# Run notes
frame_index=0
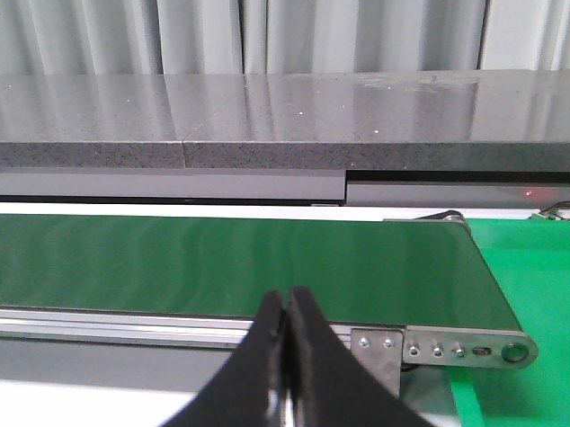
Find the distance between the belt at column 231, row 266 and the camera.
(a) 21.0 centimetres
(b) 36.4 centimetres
(b)

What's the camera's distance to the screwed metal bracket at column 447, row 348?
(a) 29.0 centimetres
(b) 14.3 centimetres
(a)

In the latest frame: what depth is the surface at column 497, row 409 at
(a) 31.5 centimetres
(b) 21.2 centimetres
(a)

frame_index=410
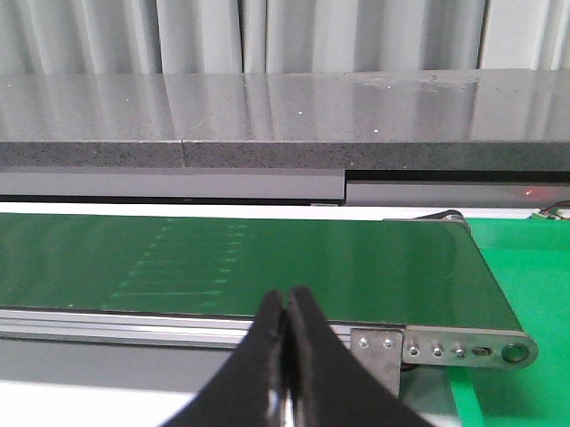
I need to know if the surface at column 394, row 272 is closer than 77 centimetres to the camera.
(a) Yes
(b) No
(a)

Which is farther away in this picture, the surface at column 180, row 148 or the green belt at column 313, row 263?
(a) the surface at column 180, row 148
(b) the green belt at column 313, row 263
(a)

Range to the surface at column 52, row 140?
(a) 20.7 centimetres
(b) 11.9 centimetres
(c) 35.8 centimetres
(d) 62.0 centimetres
(d)

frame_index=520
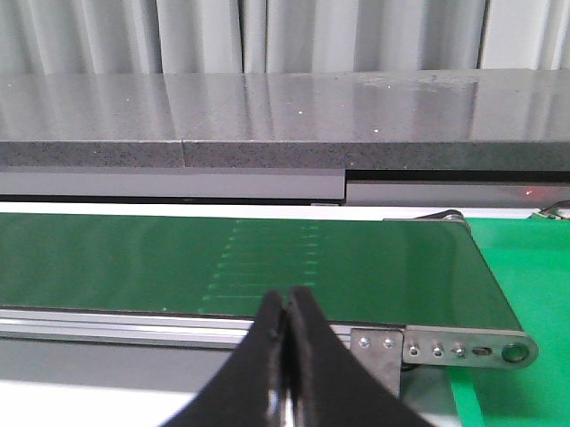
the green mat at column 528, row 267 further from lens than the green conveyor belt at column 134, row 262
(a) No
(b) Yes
(b)

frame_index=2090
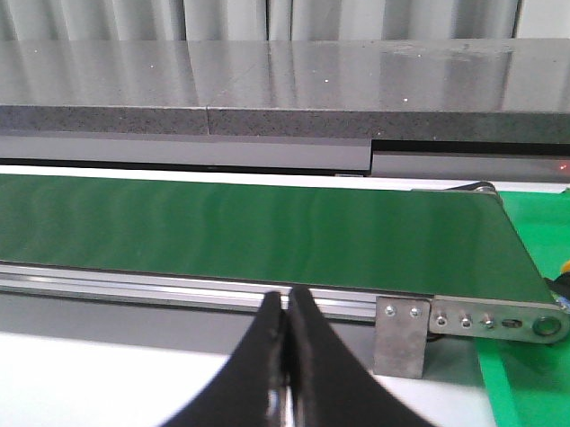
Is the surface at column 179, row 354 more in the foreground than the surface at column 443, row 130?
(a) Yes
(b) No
(a)

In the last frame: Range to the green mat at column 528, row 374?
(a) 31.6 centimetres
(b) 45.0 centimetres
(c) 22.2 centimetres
(a)

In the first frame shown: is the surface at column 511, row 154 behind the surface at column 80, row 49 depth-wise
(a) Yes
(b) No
(b)

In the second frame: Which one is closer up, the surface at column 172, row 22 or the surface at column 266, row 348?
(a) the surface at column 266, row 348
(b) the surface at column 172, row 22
(a)

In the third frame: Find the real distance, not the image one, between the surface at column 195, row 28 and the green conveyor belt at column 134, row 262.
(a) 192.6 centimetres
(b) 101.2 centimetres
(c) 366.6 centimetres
(b)

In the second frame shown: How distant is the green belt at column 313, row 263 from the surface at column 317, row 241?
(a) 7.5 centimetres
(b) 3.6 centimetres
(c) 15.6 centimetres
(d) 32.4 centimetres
(b)

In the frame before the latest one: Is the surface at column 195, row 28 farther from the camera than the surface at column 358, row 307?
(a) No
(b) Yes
(b)

